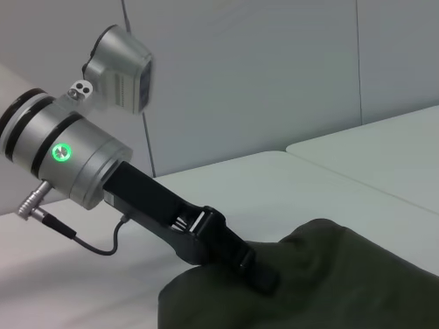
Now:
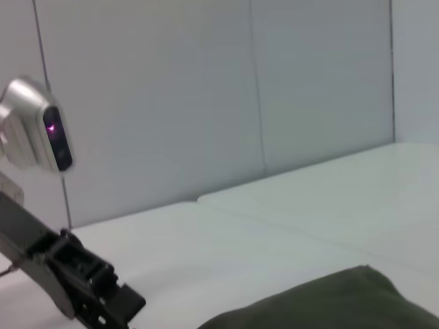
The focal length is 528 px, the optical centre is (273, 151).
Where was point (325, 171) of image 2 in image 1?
[432, 120]
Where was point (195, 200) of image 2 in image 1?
[283, 150]
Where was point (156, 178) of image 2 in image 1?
[242, 123]
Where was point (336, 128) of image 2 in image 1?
out of view
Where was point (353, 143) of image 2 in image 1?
out of view
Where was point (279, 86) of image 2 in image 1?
[383, 19]
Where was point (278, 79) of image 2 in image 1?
[382, 11]
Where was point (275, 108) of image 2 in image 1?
[376, 46]
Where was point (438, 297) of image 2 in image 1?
out of view
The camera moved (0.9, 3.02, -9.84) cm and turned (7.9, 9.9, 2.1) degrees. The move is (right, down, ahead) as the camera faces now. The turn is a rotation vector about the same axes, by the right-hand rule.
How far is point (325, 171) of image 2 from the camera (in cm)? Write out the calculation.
In image 1: (432, 120)
Lens distortion: small
Corrected for the turn = (432, 120) rotated by (-7.9, -9.9, -2.1) degrees = (337, 189)
Parallax in y = 189 - 171 = 18 px
Pixels from centre = 189 - 151 = 38 px
Depth = (focal length * move down - pixels from centre * move ahead) / parallax = (528 * 3.02 - 38 * (-9.84)) / 18 = (1594.56 - (-373.92)) / 18 = 1968.48 / 18 = 109.4 cm
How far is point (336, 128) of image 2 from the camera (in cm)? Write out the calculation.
In image 1: out of view, so can't triangulate
Estimated depth: about 119.7 cm
